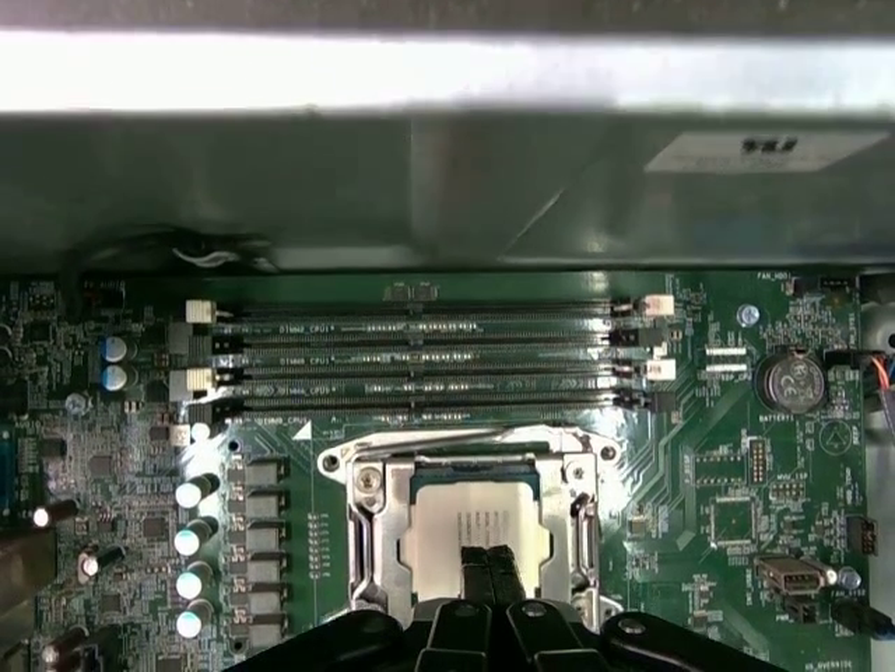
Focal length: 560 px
Coming at the coin battery at (793, 382) from the side opposite the thin metal lever: is that the left or right in the camera image?
right
Would cropping away the left half of this picture keep the thin metal lever in view?
yes
If you crop this photo a little at a time from the bottom edge, which of the coin battery at (793, 382) or the thin metal lever gets cut off first?
the thin metal lever
With y measured upward from the image's bottom edge, which of the coin battery at (793, 382) or the thin metal lever comes first when sorting by y descending?
the coin battery
Turn this picture through a full turn: is the coin battery at (793, 382) then on the left or right of it?
right
